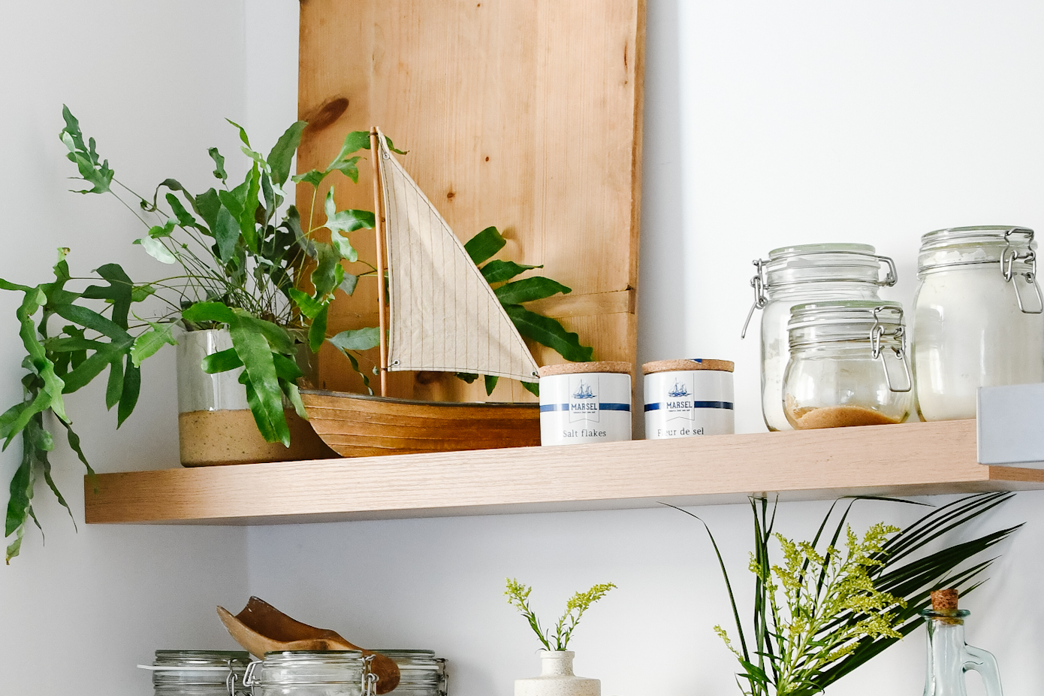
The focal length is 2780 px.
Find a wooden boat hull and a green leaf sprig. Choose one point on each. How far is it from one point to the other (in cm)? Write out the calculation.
Wooden boat hull: at (417, 425), depth: about 280.4 cm
Green leaf sprig: at (842, 595), depth: about 262.9 cm
Gap across the image: about 44.0 cm
Depth gap = 280.4 - 262.9 = 17.5 cm
Total distance = sqrt(gap across the image^2 + depth gap^2) = sqrt(44.0^2 + 17.5^2) = 47.4 cm
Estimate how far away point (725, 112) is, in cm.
280.1
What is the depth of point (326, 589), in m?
3.10
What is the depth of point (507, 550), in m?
2.96
